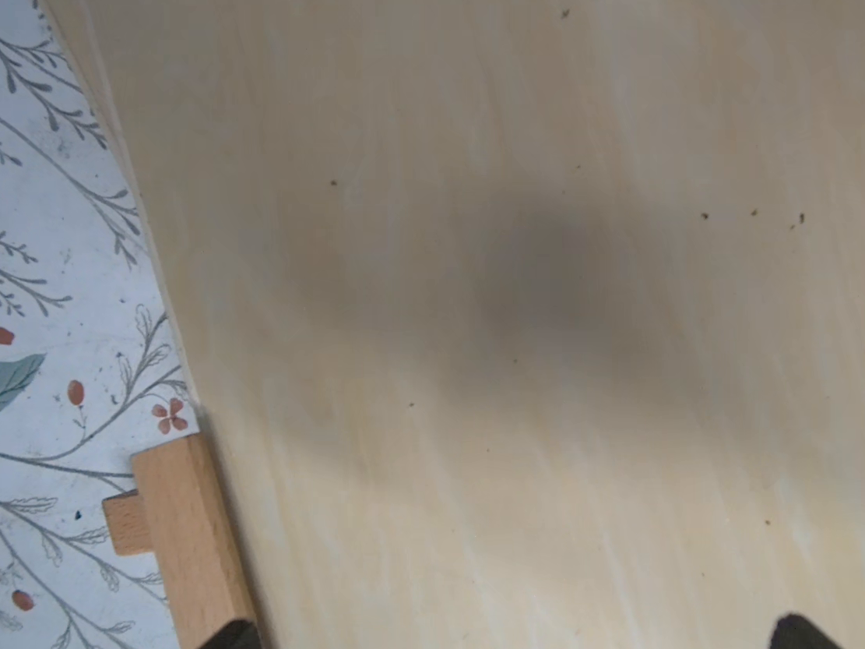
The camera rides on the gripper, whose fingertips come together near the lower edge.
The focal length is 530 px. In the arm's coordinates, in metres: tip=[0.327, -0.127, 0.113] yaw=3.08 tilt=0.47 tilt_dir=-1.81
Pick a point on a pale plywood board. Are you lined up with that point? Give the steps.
Pale plywood board: at (733, 420)
Spot straight below the gripper: (494, 532)
Gap right in the picture ~ 0.069 m
Gap up in the picture ~ 0.029 m
Picture right, in the arm's axes = (cos(yaw), sin(yaw)) = (cos(3.08), sin(3.08)) = (-0.998, 0.062)
Picture up, in the arm's axes = (-sin(yaw), cos(yaw)) = (-0.062, -0.998)
Move = gap right * picture right + gap up * picture up = 0.069 * (-0.998, 0.062) + 0.029 * (-0.062, -0.998) = (-0.071, -0.025) m
Goal = tip + move = (0.327, -0.127) + (-0.071, -0.025) = (0.256, -0.152) m
Length of the move = sqrt((-0.071)**2 + (-0.025)**2) = 0.075 m
Lined up (within 0.02 m)? 0.075 >= 0.02, so no
